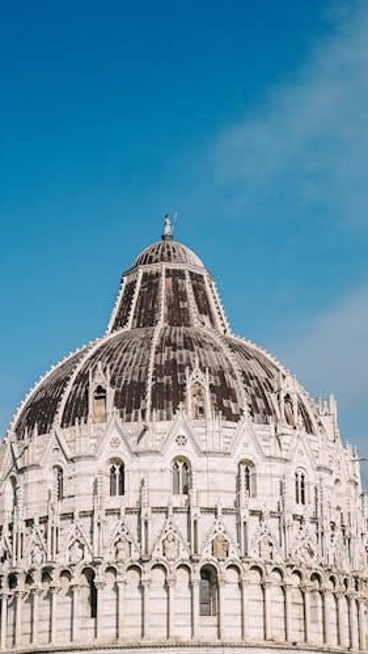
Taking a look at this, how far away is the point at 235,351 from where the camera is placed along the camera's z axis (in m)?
75.8

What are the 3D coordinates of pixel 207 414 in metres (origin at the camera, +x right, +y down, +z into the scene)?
(1.33, 4.95, 69.29)

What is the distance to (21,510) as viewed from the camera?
2767 inches

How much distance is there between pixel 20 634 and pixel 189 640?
32.7 ft

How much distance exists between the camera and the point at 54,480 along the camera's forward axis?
229ft

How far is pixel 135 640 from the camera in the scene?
62.9 meters

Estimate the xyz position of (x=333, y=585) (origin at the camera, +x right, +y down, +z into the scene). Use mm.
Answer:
(8344, 14392, 68086)

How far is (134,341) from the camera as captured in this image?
75.2 meters

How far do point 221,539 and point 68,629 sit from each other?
31.3ft

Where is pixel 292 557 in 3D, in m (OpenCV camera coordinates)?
(5.93, 12.55, 66.55)

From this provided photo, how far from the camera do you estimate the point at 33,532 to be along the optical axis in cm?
6809

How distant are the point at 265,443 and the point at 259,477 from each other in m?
2.27

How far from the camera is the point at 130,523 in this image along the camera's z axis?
66.5m

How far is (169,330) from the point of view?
7556 centimetres

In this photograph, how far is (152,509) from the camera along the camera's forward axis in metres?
66.9

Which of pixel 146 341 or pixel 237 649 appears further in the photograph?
pixel 146 341

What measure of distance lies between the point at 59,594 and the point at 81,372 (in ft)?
46.8

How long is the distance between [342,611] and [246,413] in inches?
486

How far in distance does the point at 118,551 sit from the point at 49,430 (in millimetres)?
10132
